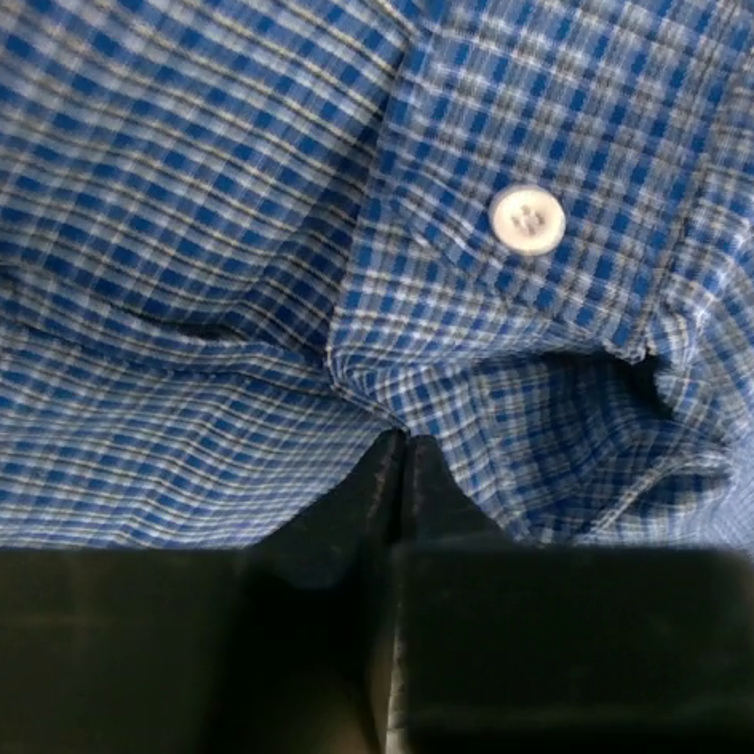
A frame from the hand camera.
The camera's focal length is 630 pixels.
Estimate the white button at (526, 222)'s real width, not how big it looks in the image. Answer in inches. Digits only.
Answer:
0.6
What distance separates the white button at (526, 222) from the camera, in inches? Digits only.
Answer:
5.1
